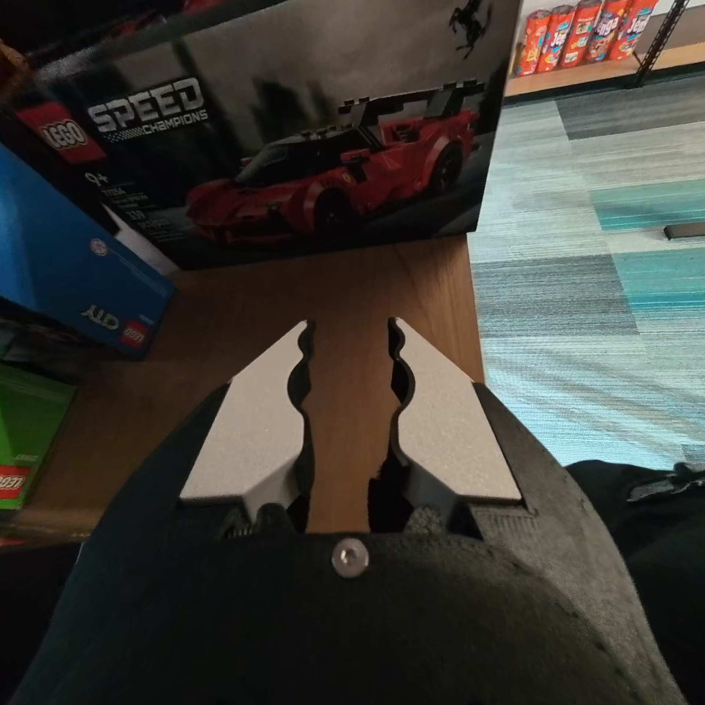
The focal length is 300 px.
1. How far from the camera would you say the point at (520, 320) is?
It's roughly 1.424 metres from the lens.
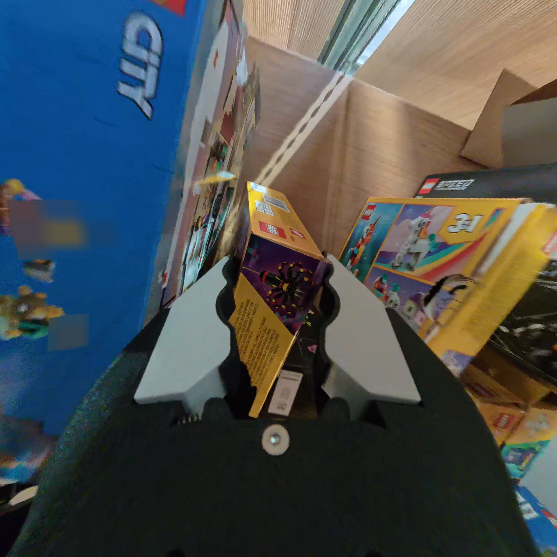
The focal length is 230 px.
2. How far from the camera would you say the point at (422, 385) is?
It's roughly 0.064 metres from the lens.
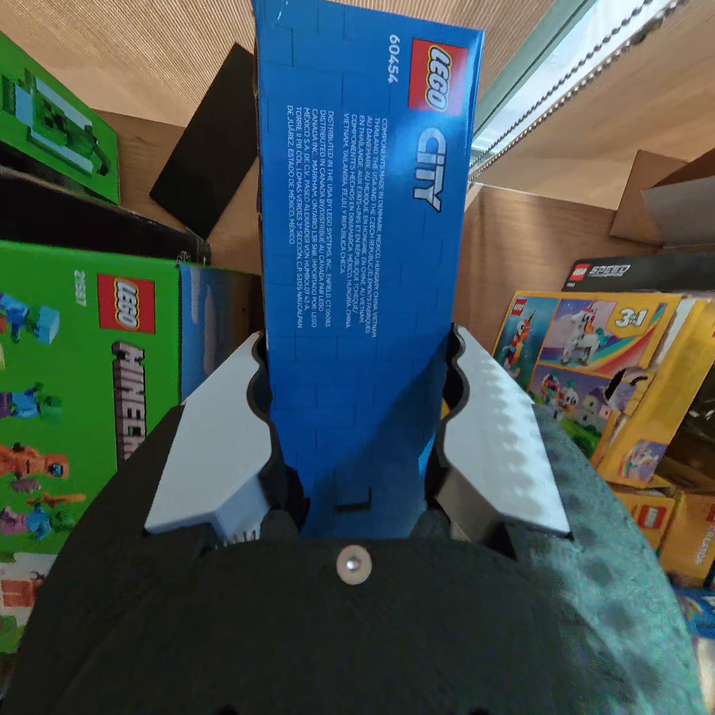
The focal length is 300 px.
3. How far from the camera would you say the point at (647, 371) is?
It's roughly 0.209 metres from the lens.
